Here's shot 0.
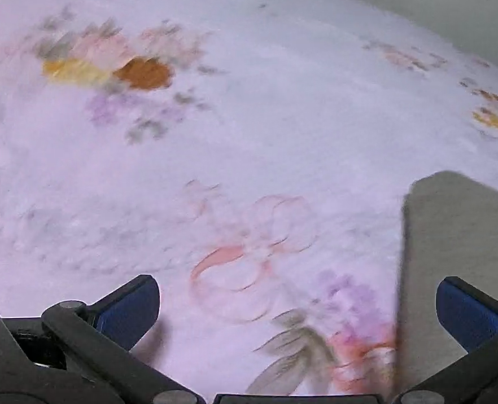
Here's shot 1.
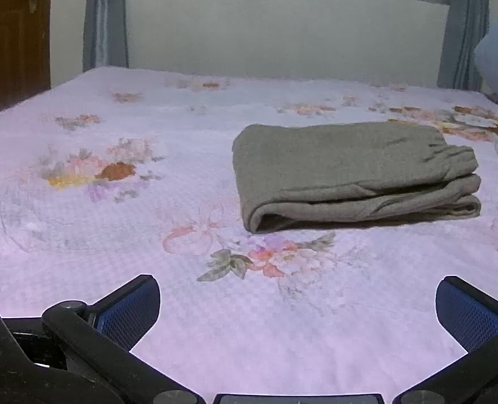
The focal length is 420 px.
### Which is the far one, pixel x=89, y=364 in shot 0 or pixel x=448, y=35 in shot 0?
The more distant is pixel x=448, y=35 in shot 0.

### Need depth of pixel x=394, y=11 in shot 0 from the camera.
I'd say 5.3 ft.

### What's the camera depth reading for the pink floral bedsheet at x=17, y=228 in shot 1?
Around 1.5 ft.

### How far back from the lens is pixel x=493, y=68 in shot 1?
3.9 ft, roughly.

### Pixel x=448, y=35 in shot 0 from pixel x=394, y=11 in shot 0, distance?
Best guess: 0.9 ft.

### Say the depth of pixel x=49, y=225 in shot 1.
Close to 1.5 ft.

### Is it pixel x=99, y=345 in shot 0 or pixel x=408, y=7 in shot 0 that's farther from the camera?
That's pixel x=408, y=7 in shot 0.

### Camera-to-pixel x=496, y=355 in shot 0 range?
Somewhere near 0.2 ft.

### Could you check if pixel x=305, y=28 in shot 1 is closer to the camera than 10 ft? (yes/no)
yes

